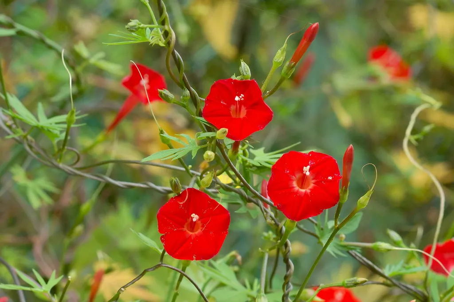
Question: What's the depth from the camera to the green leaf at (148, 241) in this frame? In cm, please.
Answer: 22.7 centimetres

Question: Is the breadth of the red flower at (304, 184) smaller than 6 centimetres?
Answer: yes

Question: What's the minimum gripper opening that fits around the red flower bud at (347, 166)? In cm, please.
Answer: 0.3 centimetres

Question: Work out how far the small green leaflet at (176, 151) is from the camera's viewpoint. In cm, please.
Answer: 21.6 centimetres

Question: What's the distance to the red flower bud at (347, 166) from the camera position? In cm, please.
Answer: 22.4 centimetres

